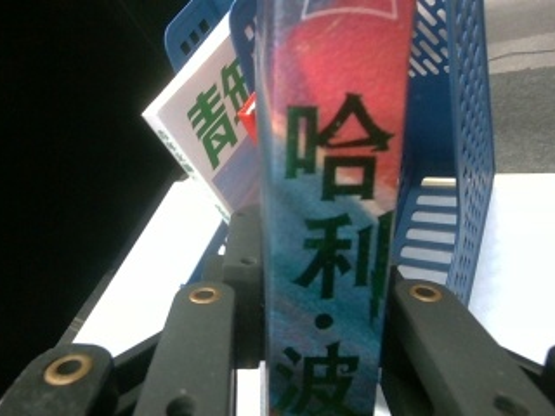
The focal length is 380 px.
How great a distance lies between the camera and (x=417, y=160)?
46.1 cm

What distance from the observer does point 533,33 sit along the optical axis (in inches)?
58.65

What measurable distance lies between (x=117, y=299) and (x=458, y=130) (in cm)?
51.7

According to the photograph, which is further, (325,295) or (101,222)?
(101,222)

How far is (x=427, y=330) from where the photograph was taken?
0.210 feet

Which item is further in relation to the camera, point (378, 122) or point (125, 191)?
point (125, 191)

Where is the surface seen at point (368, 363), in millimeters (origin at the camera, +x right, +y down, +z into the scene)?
(16, 28, 68)

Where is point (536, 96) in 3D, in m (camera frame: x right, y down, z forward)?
(0.868, -0.376, 1.299)

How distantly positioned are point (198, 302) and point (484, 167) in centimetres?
37.6

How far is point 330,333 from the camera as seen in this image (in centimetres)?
6.6

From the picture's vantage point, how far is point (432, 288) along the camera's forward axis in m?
0.076

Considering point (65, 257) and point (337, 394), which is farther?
point (65, 257)

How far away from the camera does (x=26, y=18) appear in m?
1.131

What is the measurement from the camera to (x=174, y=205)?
0.654m

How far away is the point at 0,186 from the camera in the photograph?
110.6 centimetres

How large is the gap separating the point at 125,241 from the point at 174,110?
1.392 metres

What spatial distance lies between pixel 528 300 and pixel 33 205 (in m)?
1.334
